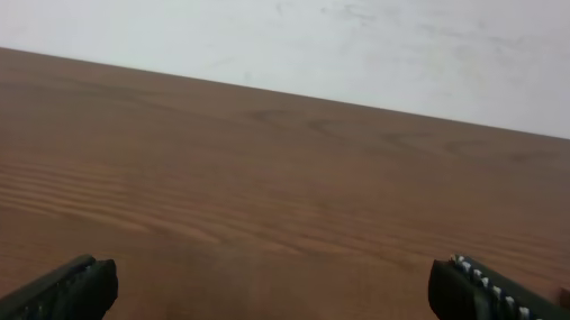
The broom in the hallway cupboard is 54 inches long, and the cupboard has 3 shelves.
**Question:** between the point at (272, 125) and the point at (479, 78) which is further from camera
**Answer:** The point at (479, 78).

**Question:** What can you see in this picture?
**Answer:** A brown surface with wood grain fills most of the view, with a pale area beyond it and black gripper fingers at the bottom corners.

**Question:** Measured from the camera, is the point at (52, 133) farther than the point at (207, 2)? Yes or no?
**Answer:** No.

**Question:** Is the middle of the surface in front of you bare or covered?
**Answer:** It is bare.

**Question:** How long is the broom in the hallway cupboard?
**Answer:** 54 inches

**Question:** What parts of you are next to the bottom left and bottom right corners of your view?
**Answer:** Fingers

